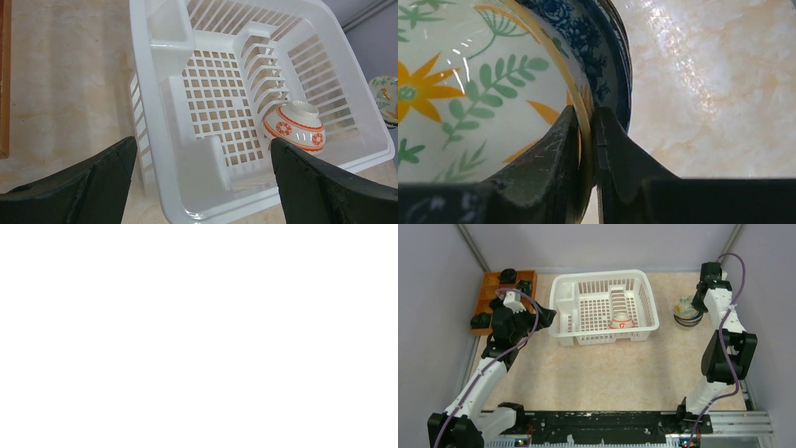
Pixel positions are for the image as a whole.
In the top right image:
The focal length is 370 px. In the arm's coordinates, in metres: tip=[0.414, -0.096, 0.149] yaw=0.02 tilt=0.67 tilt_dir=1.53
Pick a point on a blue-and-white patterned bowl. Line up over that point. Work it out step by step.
Blue-and-white patterned bowl: at (579, 19)
Spot straight below the gripper: (588, 111)
Offset right in the picture ≈ -0.003 m
Offset up in the picture ≈ 0.035 m
Picture right, in the arm's axes = (cos(yaw), sin(yaw)) = (cos(0.02), sin(0.02)) = (1.000, 0.020)
Picture up, in the arm's axes = (-sin(yaw), cos(yaw)) = (-0.020, 1.000)
Move = offset right × picture right + offset up × picture up = -0.003 × (1.000, 0.020) + 0.035 × (-0.020, 1.000) = (-0.004, 0.035) m
New position = tip + move = (0.414, -0.096) + (-0.004, 0.035) = (0.410, -0.061) m
Distance to move = √((-0.004)² + 0.035²) = 0.035 m
Already lined up (within 0.02 m)? 0.035 ≥ 0.02, so no
